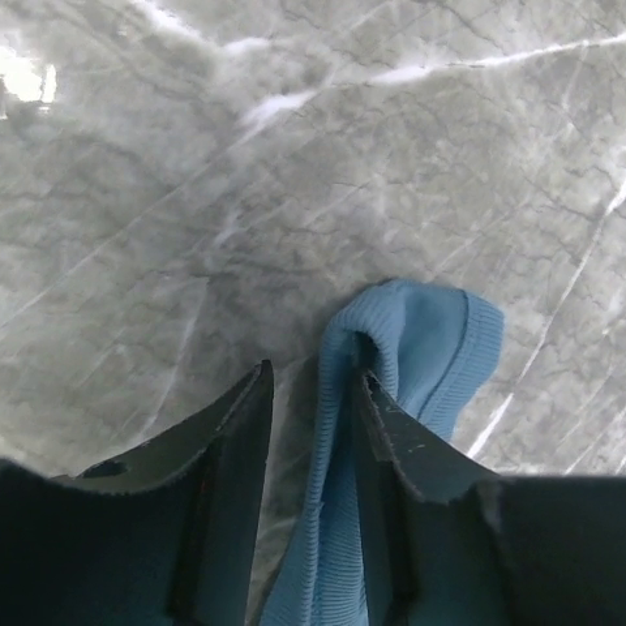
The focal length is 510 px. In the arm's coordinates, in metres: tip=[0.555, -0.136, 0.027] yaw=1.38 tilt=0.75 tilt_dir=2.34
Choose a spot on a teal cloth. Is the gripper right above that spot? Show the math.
Teal cloth: at (434, 335)
Spot straight below the gripper: (297, 366)
Gap right in the picture ≈ 0.046 m
Gap up in the picture ≈ 0.005 m
Picture right, in the arm's axes = (cos(yaw), sin(yaw)) = (cos(1.38), sin(1.38)) = (0.190, 0.982)
Picture up, in the arm's axes = (-sin(yaw), cos(yaw)) = (-0.982, 0.190)
Move = gap right · picture right + gap up · picture up = 0.046 · (0.190, 0.982) + 0.005 · (-0.982, 0.190) = (0.004, 0.046) m
Goal = tip + move = (0.555, -0.136) + (0.004, 0.046) = (0.559, -0.090) m
Distance to move = √(0.004² + 0.046²) = 0.046 m
Lined up (within 0.02 m)? 0.046 ≥ 0.02, so no
